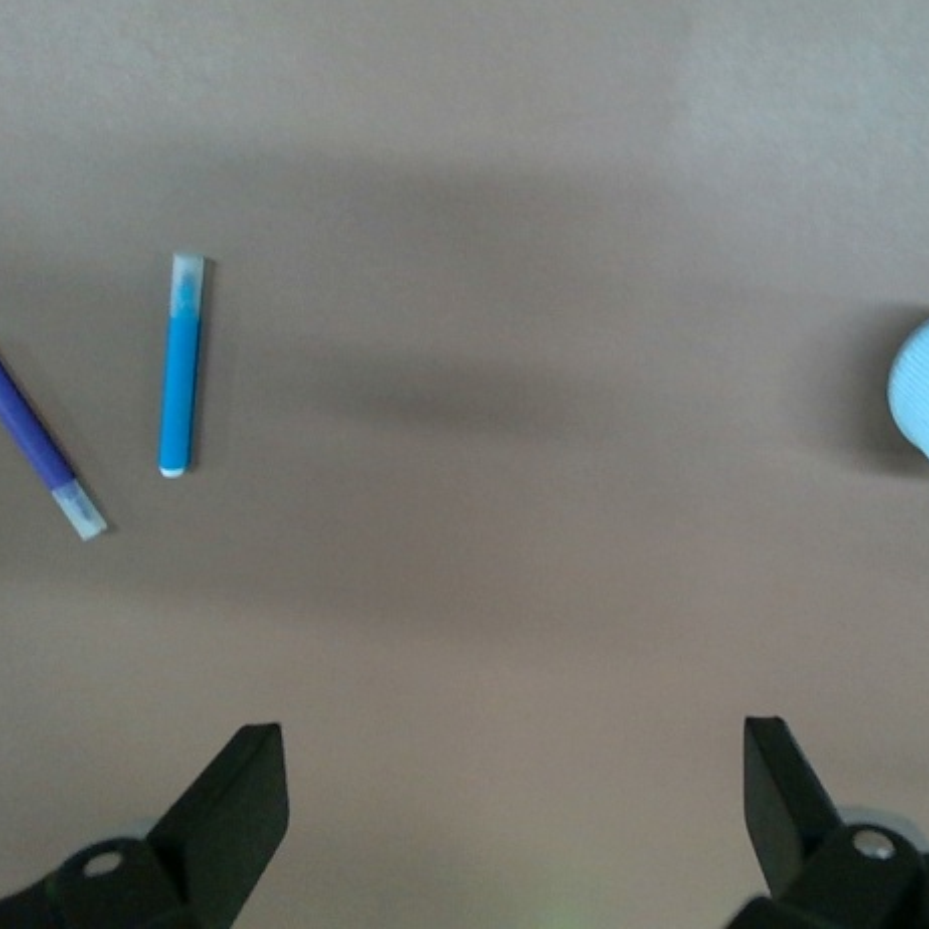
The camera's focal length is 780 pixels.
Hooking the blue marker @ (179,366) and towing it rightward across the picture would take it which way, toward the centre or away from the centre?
toward the centre
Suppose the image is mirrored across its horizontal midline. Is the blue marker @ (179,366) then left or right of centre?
left
